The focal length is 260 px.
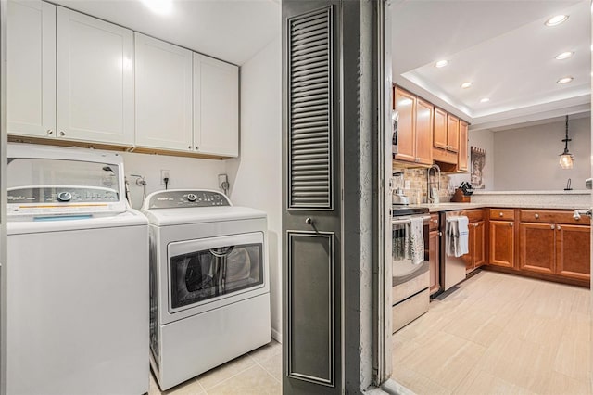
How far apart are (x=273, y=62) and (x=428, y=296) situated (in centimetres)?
234

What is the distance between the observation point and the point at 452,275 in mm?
2758

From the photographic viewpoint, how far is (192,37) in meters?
1.94

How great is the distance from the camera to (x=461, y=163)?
12.2 ft

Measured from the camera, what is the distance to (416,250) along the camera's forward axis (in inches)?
81.8

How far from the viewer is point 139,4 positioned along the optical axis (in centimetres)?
158

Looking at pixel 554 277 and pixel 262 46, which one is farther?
pixel 554 277

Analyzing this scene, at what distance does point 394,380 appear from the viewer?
1.36 metres

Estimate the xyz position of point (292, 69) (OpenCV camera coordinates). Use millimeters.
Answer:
(-21, -660, 1354)

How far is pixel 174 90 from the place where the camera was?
6.62 ft

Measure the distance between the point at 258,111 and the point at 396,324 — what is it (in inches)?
78.0

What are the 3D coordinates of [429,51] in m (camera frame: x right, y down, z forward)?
(1.02, -1.11, 2.01)

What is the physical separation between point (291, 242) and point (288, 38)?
1047mm

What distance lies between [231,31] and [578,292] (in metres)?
4.11

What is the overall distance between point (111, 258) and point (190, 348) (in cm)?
69

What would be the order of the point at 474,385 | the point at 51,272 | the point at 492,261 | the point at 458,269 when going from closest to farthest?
the point at 51,272
the point at 474,385
the point at 458,269
the point at 492,261

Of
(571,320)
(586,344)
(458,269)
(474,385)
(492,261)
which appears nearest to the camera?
(474,385)

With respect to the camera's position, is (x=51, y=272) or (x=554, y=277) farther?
(x=554, y=277)

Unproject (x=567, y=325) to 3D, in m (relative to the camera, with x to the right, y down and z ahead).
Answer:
(2.10, 1.00, 2.04)

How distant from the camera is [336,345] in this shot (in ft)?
4.14

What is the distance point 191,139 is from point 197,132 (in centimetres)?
8

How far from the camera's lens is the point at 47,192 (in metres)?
1.46

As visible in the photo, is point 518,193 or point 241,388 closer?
point 241,388
